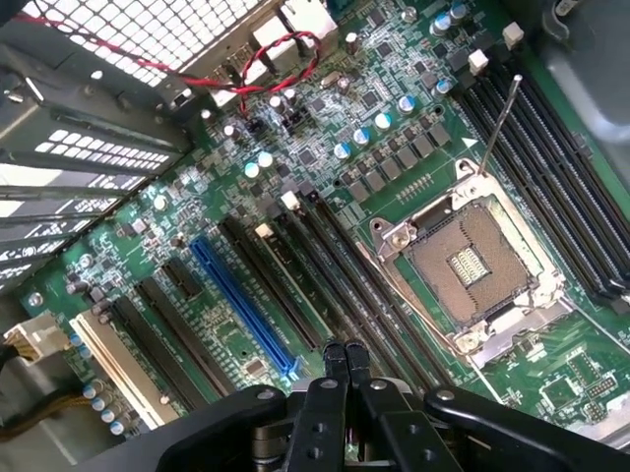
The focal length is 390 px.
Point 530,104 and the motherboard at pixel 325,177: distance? 4.5 in
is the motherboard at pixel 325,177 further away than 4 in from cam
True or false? true
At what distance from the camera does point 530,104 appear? 8.0 in
